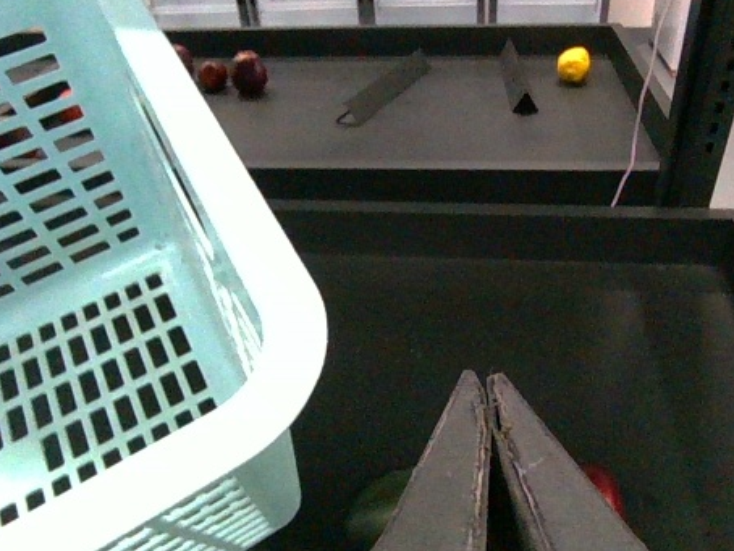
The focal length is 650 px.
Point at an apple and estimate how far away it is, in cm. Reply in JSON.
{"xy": [248, 70], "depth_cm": 130.7}
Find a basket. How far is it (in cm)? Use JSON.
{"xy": [118, 317], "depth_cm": 40.1}
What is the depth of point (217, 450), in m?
0.153
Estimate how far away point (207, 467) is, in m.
0.151
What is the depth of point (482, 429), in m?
0.082
